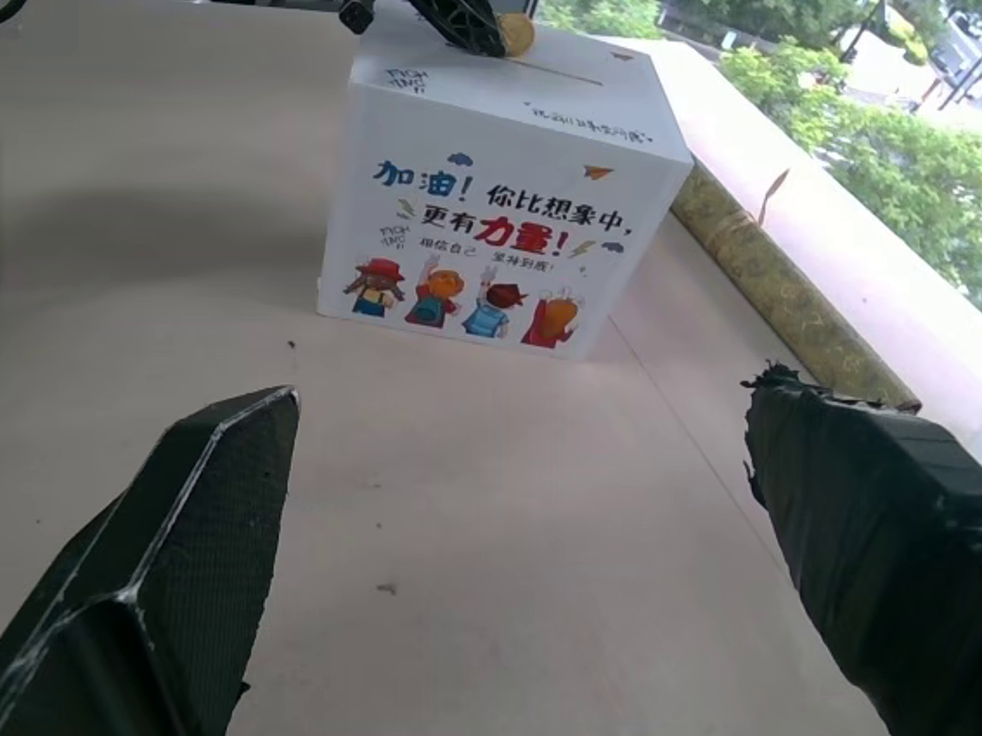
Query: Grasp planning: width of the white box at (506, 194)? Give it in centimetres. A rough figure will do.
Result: 17 cm
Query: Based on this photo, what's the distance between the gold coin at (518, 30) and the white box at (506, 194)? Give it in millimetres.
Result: 96 mm
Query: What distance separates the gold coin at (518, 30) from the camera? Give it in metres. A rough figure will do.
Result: 0.37 m
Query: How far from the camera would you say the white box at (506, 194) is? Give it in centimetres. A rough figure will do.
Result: 36 cm
